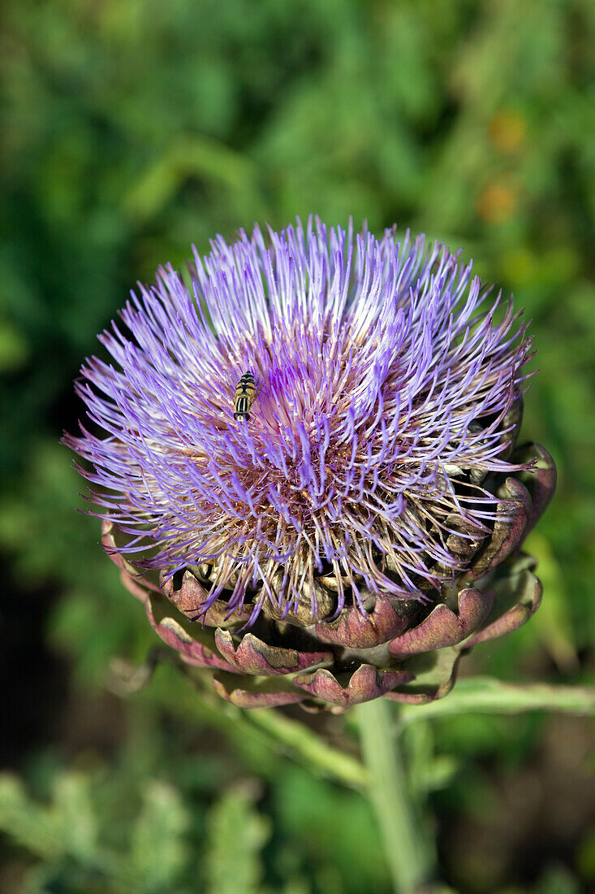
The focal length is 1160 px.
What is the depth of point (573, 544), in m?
0.467
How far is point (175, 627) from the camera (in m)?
0.309
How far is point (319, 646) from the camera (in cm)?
31.1
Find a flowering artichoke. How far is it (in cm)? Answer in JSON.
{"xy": [319, 466], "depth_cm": 31.8}
